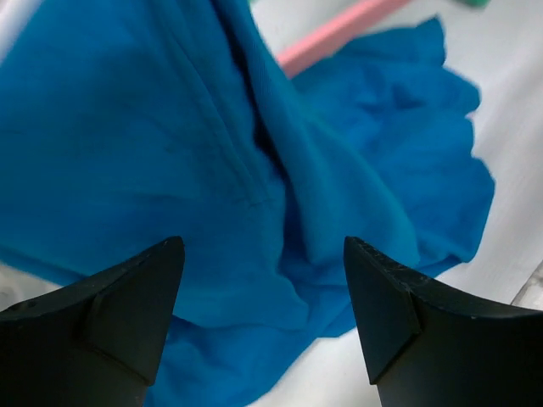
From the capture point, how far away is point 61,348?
0.066 m

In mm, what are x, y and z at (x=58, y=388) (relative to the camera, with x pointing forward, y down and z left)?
(68, 37, 45)

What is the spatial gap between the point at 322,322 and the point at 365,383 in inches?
2.63

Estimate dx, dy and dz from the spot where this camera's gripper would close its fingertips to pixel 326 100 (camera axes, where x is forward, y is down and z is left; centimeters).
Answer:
(14.6, -11.2, -5.2)

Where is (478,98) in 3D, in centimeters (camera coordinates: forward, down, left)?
(28.4, -9.5, -17.7)

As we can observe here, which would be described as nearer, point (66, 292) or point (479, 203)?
point (66, 292)

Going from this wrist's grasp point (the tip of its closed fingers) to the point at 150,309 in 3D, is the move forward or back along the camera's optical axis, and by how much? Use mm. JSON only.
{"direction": "back", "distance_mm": 38}

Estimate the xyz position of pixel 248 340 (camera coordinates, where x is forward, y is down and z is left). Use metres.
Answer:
(0.305, 0.122, 0.024)

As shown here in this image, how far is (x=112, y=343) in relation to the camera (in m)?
0.086

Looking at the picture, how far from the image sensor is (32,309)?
7.1 centimetres

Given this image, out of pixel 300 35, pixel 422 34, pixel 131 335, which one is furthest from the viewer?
pixel 300 35

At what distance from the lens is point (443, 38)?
0.294 metres

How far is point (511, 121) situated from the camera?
28.9 centimetres

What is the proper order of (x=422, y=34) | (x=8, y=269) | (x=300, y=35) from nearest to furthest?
(x=422, y=34)
(x=300, y=35)
(x=8, y=269)

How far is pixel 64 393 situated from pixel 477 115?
34.3 centimetres

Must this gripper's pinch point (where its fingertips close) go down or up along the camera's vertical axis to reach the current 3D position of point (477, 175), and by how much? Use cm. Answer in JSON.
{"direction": "up", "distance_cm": 4.4}

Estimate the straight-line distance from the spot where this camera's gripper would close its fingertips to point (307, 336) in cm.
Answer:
18.1

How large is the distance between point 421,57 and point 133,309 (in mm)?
305

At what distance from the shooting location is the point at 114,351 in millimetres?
87

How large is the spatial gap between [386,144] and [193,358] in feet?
0.855

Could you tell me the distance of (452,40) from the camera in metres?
0.307

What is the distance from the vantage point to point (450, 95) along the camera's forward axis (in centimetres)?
27.9

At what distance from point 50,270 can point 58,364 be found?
10.4 cm

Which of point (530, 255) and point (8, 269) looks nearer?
point (530, 255)

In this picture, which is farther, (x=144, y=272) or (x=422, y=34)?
(x=422, y=34)

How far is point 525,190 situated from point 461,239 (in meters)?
0.071

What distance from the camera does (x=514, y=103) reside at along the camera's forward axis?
289 mm
